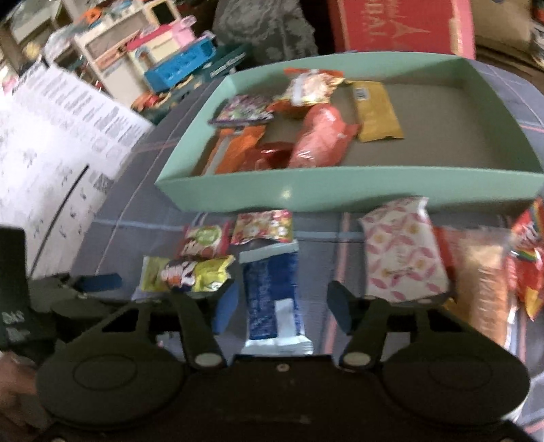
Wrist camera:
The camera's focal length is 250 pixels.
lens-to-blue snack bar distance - 19.0 cm
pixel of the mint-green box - (340, 187)
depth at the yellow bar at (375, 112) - 26.5 cm
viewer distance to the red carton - 37.9 cm
